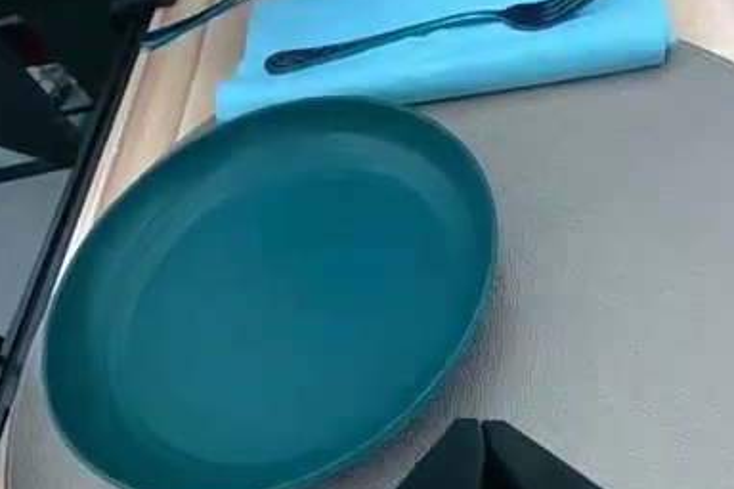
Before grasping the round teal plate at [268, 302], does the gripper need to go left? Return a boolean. True
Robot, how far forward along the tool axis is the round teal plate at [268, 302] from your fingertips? 6.5 in in the pointing direction.
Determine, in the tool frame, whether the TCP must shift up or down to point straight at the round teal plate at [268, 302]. Shift down.
